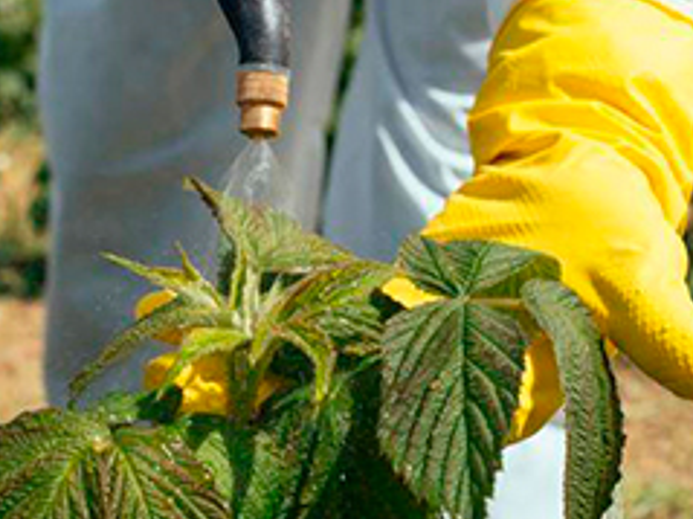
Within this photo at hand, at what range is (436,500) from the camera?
25.9 inches

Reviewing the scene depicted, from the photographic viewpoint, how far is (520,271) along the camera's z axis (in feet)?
2.41

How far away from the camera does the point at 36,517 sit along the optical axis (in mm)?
657

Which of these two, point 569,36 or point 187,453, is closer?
point 187,453

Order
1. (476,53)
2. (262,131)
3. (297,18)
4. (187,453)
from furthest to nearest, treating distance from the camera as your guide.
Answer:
(297,18) > (476,53) > (262,131) > (187,453)

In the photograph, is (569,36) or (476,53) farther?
(476,53)

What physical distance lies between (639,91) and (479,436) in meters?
0.41

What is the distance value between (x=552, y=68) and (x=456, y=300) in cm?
35

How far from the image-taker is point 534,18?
1.06 metres

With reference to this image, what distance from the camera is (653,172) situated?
1015 mm

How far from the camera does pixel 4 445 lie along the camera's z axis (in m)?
0.68

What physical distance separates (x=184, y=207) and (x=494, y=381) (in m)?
1.23

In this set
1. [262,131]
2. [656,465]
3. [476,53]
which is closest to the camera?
[262,131]

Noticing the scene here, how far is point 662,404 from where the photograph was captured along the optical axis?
12.0 feet

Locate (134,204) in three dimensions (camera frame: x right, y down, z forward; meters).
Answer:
(-0.25, -0.06, 1.90)

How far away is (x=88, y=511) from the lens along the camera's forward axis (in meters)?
0.67

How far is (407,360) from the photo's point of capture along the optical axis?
0.67 metres

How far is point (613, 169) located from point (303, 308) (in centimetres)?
28

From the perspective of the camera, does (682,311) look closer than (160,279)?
No

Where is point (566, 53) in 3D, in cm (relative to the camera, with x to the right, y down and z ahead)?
(14, -13, 102)

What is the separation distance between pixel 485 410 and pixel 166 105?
122 cm

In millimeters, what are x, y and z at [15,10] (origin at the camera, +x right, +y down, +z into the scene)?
(-1297, -975, 6306)

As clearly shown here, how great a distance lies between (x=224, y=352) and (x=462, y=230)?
0.67 ft
